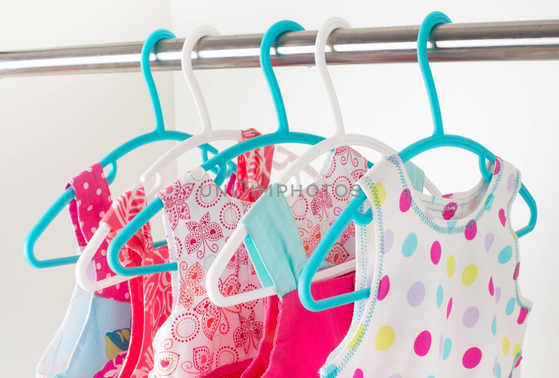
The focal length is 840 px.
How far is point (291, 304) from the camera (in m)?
0.54
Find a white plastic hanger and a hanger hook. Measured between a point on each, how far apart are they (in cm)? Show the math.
White plastic hanger: pixel (295, 171), depth ≈ 55.6 cm
Hanger hook: pixel (427, 69), depth ≈ 57.1 cm
Offset in the image plane ≈ 11.4 cm
Depth offset = 57.1 - 55.6 = 1.5 cm
Total distance = √(offset in the image plane² + depth offset²) = √(11.4² + 1.5²) = 11.5 cm
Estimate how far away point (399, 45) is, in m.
0.58
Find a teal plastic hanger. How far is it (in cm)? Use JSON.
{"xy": [405, 157], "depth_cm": 55.7}
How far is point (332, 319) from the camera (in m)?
0.57
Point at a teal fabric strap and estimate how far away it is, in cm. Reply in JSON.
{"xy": [274, 241], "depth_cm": 53.0}
